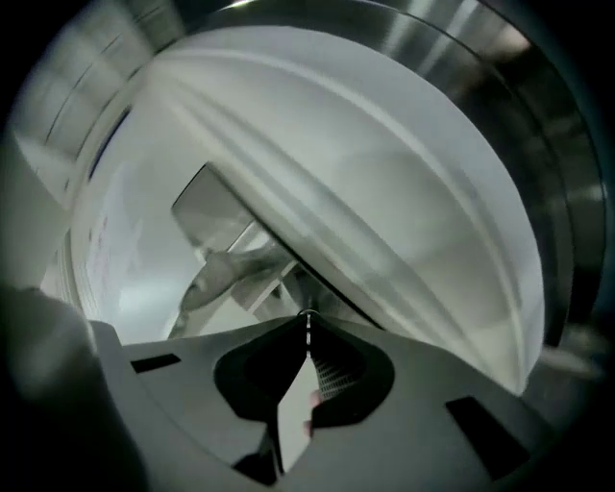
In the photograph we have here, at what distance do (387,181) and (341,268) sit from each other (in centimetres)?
7.5

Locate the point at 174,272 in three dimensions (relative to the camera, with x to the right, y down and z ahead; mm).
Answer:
(-160, 31, 134)

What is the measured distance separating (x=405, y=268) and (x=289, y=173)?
0.111m

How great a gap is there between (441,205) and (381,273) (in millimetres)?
68

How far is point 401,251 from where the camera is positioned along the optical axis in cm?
9.3

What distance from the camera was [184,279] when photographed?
13.4cm

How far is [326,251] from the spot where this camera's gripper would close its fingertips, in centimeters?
5.3

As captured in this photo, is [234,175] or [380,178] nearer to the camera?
[380,178]

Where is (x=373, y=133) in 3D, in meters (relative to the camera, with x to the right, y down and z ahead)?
(0.045, -0.080, 0.083)

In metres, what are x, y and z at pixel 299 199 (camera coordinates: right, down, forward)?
(-0.007, -0.035, 0.105)

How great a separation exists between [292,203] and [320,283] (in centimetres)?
7.0

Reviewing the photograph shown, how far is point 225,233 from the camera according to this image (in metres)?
0.128

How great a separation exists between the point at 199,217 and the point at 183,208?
3.1 centimetres

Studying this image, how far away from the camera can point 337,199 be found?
9.8 centimetres

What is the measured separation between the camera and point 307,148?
95 millimetres

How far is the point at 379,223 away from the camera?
0.094 meters

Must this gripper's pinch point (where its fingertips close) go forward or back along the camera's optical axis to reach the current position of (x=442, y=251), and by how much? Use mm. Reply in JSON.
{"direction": "back", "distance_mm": 21}

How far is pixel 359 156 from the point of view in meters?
0.088

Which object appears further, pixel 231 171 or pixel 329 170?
pixel 231 171

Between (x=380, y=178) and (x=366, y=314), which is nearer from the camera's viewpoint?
(x=380, y=178)

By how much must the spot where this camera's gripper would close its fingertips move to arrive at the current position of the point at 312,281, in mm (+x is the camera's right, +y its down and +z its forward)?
(10, -23, 14)

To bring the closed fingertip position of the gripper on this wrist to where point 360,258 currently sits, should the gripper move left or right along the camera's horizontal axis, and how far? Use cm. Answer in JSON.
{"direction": "right", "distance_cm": 4.5}

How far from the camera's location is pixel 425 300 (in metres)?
0.095

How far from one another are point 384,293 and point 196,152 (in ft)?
0.841

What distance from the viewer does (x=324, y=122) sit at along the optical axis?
8.9cm
